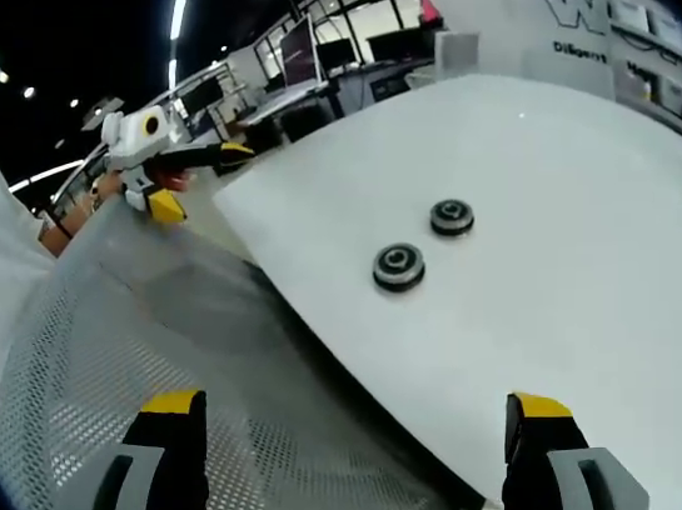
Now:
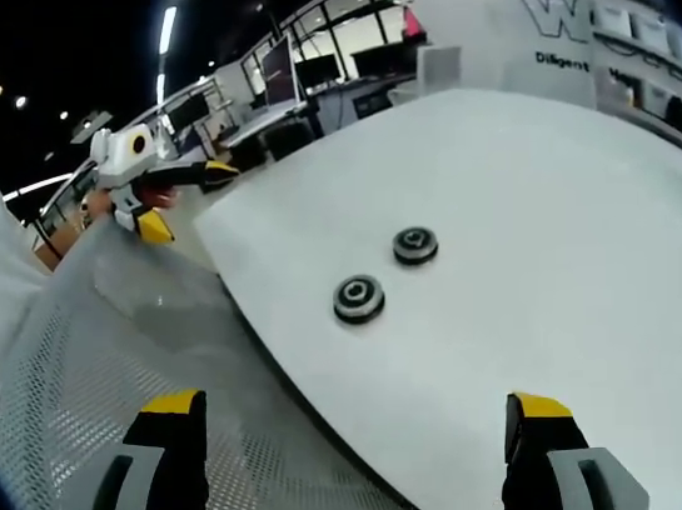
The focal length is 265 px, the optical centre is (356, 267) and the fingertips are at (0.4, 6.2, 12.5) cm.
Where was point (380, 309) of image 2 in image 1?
[420, 278]
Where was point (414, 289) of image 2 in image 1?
[452, 261]
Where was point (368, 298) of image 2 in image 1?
[409, 265]
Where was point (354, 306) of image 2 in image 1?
[395, 273]
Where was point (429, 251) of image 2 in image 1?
[466, 223]
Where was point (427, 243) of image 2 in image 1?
[464, 215]
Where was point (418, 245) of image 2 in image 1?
[455, 216]
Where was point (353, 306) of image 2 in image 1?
[394, 273]
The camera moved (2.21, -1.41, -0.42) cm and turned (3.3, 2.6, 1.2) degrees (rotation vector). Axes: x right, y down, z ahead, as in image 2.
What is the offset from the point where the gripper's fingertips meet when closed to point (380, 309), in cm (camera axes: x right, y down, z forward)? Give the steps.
Same point in image 1: (420, 278)
Lens distortion: small
With the camera's turn undone = (420, 278) rotated by (-3.3, -2.6, -1.2) degrees = (408, 292)
Parallax in x = 408 − 380 = 28 px
Pixels from centre = 408 − 356 = 52 px
Depth = (focal length × move right − pixels from centre × move ahead) ÷ parallax = (265 × 2.21 − 52 × (-0.42)) ÷ 28 = (585.65 − (-21.84)) ÷ 28 = 607.49 ÷ 28 = 21.7 cm
Right of the camera = (x − centre x) × depth ÷ focal length = (380 − 356) × 21.7 ÷ 265 = 2.0 cm
Down from the camera = (y − centre y) × depth ÷ focal length = (309 − 267) × 21.7 ÷ 265 = 3.4 cm
Offset = (right, down, depth) − fingertips = (2.0, 3.4, 21.7) − (0.4, 6.2, 12.5) = (1.6, -2.8, 9.2) cm
Would closing now pinch that exact spot? no
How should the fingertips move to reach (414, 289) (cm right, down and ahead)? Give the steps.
Same point in image 1: (452, 261)
Lens distortion: too large to triangulate
Depth ≈ 22.6 cm
Right of the camera ≈ 5.1 cm
Down from the camera ≈ 1.9 cm
Offset = (right, down, depth) − fingertips = (5.1, 1.9, 22.6) − (0.4, 6.2, 12.5) = (4.7, -4.3, 10.1) cm
Would closing now pinch that exact spot? no
